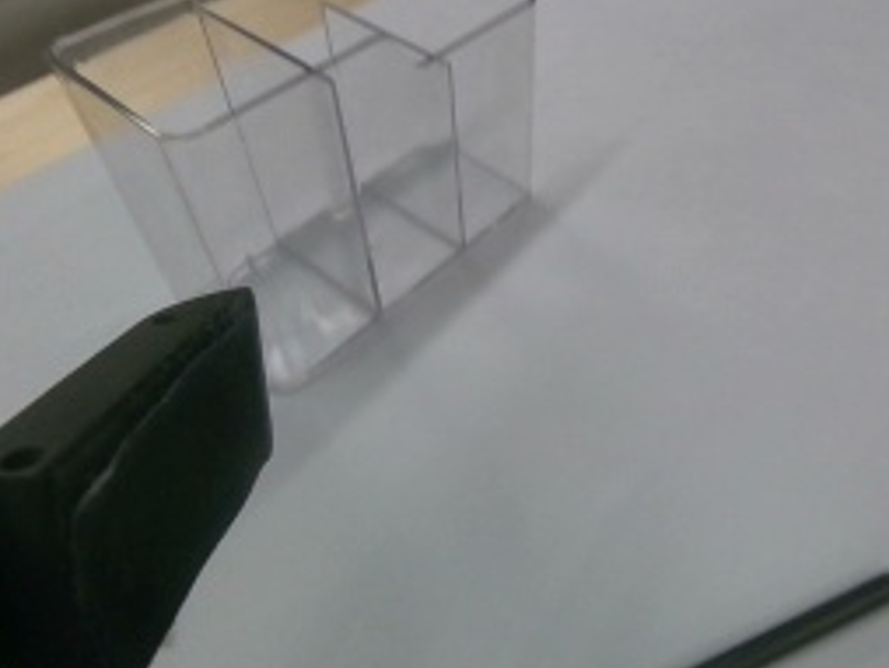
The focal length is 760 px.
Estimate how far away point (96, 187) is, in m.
0.304
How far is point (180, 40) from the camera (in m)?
0.210
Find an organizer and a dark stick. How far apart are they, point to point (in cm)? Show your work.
Organizer: at (306, 99), depth ~ 18.5 cm
Dark stick: at (852, 606), depth ~ 19.5 cm
Offset across the image ~ 18.8 cm
Depth offset = 19.5 - 18.5 = 1.0 cm
Total distance = sqrt(offset across the image**2 + depth offset**2) = sqrt(18.8**2 + 1.0**2) = 18.8 cm
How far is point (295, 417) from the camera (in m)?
0.233
